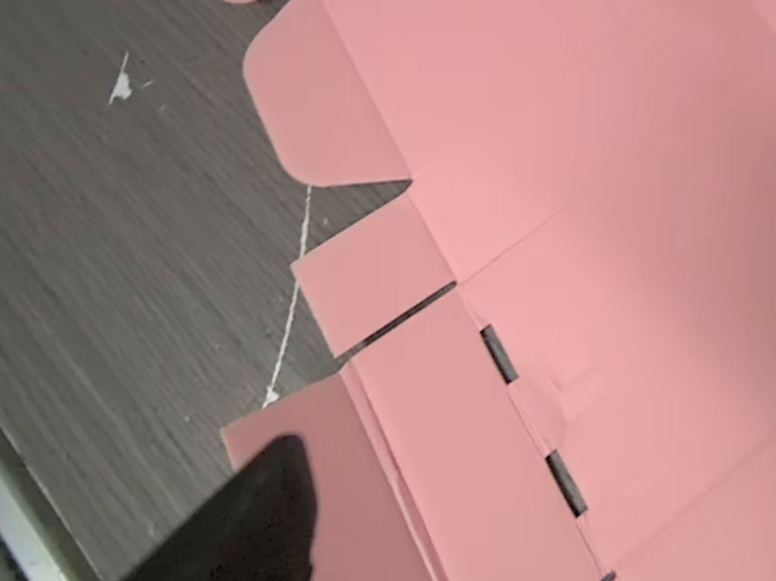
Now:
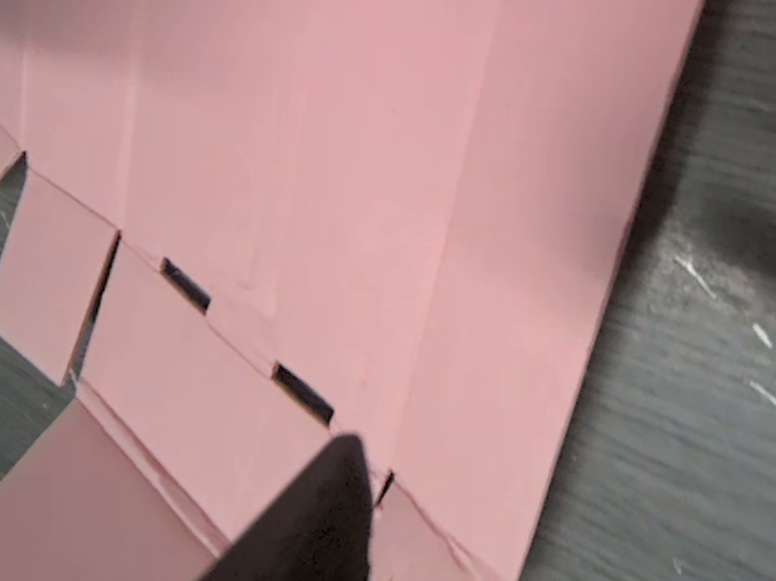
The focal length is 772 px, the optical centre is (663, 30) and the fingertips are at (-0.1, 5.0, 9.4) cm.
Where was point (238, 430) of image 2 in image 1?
[492, 480]
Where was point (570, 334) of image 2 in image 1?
out of view
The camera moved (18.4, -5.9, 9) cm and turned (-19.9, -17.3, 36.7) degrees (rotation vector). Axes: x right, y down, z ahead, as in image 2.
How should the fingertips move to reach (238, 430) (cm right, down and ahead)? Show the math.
Same point in image 1: (492, 480)
Lens distortion: small
Without the rotation = (492, 480) rotated by (19.9, 17.3, -36.7) degrees = (914, 133)
Disparity in x = 914 - 238 = 676 px
Pixels from centre = 914 - 663 = 251 px
Depth = (focal length × move right - pixels from centre × move ahead) / disparity = (772 × 18.4 - 251 × 9) / 676 = (14204.8 - 2259) / 676 = 11945.8 / 676 = 17.7 cm
Right of the camera ≈ -9.7 cm
Down from the camera ≈ 8.5 cm
Offset = (right, down, depth) - fingertips = (-9.7, 8.5, 17.7) - (-0.1, 5.0, 9.4) = (-9.6, 3.5, 8.3) cm
Would closing now pinch that exact spot? no
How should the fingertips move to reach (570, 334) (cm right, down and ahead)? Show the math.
Same point in image 1: out of view, so can't triangulate
Depth ≈ 13.7 cm
Right of the camera ≈ -1.6 cm
Down from the camera ≈ 5.0 cm
Offset = (right, down, depth) - fingertips = (-1.6, 5.0, 13.7) - (-0.1, 5.0, 9.4) = (-1.5, 0.0, 4.3) cm
Would closing now pinch that exact spot? no
